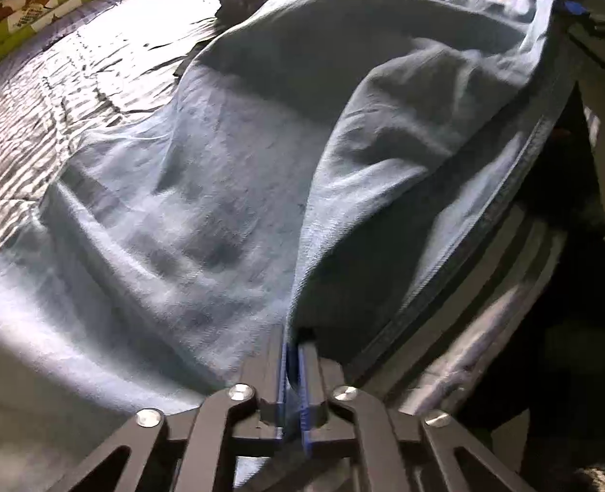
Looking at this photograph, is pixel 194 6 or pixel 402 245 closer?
pixel 402 245

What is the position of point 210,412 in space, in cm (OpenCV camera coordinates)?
(-2.4, 4.3, 6.6)

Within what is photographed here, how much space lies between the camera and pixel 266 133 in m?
0.18

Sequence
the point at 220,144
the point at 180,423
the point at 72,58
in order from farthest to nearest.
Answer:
the point at 72,58, the point at 220,144, the point at 180,423

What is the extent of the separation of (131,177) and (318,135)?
0.12 m

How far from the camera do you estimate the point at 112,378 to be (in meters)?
0.11

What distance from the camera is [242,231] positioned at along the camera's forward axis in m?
0.15

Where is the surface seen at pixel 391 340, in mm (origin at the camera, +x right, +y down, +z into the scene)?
(39, 40, 119)

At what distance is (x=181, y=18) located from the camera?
0.35 meters

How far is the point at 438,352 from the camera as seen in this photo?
12.6 centimetres

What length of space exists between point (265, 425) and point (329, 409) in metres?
0.02

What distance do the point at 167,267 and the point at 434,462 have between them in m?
0.14

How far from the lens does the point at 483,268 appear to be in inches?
5.68

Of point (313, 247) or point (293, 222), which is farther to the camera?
point (293, 222)

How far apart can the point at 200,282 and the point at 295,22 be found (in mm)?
188

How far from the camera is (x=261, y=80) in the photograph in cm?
18.8

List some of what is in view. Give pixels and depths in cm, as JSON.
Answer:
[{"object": "blue jeans", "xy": [203, 196], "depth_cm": 15.7}]

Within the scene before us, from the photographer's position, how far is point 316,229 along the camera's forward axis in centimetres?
11.5
